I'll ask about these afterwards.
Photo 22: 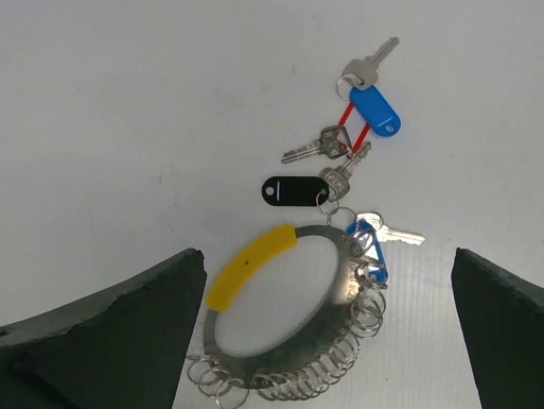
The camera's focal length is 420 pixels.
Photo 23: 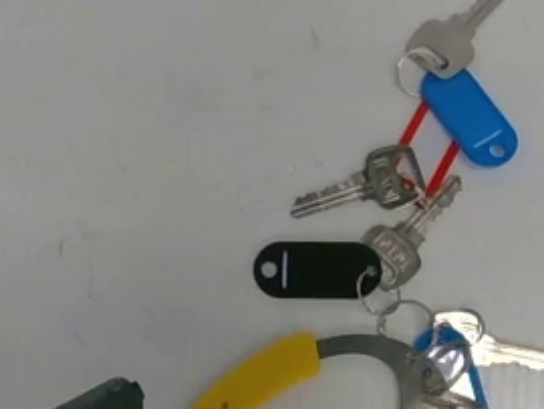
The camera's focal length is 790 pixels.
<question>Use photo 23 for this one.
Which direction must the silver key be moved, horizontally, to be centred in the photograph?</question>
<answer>left</answer>
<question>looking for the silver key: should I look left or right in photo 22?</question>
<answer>right</answer>
